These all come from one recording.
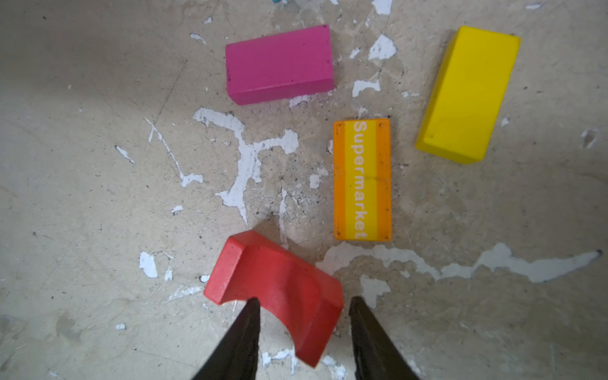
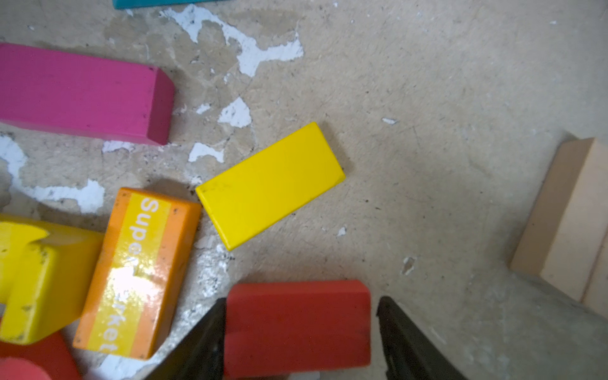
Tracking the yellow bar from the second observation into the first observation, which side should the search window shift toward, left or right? right
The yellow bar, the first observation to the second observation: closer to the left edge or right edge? left edge
